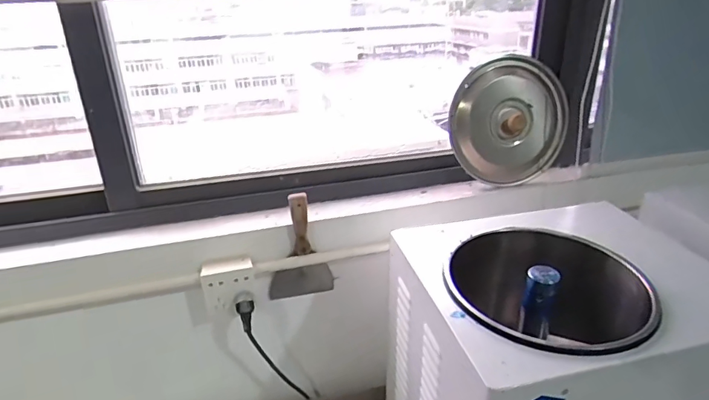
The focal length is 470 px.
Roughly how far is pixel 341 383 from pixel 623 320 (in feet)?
1.940

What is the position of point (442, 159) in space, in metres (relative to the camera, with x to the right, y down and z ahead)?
(0.178, -0.082, 0.942)

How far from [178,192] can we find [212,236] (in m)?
0.108

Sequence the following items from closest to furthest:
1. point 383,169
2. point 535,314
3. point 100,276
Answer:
point 535,314 < point 100,276 < point 383,169

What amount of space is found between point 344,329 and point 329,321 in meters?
0.037

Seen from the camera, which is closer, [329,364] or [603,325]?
[603,325]

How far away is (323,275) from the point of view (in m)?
0.898

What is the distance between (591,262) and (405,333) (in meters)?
0.299

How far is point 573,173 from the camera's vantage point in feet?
3.418

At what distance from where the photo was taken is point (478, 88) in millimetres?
954

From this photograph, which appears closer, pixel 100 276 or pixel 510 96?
pixel 100 276

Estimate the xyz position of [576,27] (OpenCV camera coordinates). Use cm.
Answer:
(44.2, -34.2, 93.0)

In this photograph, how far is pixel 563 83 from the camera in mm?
986

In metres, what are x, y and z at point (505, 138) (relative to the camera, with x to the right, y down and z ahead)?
(0.304, -0.123, 0.941)

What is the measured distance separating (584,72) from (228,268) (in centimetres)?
77.7

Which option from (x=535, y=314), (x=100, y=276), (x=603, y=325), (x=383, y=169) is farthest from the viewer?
(x=383, y=169)

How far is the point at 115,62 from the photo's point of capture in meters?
0.746

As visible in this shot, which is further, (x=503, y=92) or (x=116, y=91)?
(x=503, y=92)

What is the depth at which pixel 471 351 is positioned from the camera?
510 millimetres

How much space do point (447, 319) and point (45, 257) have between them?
0.681m

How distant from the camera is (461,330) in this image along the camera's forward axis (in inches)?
21.19

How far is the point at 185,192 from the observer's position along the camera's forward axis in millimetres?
862

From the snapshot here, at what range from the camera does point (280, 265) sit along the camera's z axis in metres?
0.827
